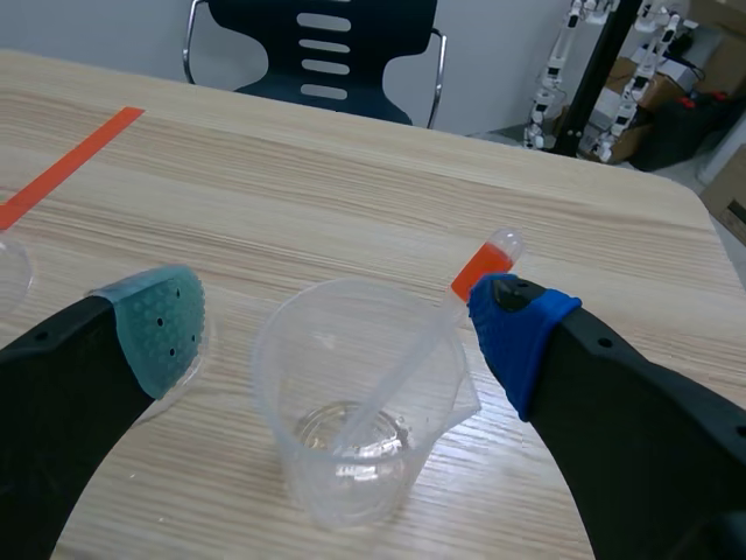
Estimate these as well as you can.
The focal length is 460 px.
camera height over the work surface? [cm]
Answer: 23.4 cm
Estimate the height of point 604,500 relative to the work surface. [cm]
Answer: 15.0 cm
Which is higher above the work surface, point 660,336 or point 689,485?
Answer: Point 689,485
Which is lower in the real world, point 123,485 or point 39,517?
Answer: Point 123,485
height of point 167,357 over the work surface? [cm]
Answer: 13.2 cm
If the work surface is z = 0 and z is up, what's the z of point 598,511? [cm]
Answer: 14.6 cm
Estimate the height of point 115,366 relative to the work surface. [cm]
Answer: 14.5 cm
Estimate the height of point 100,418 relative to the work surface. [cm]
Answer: 14.1 cm
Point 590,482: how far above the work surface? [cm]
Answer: 14.8 cm
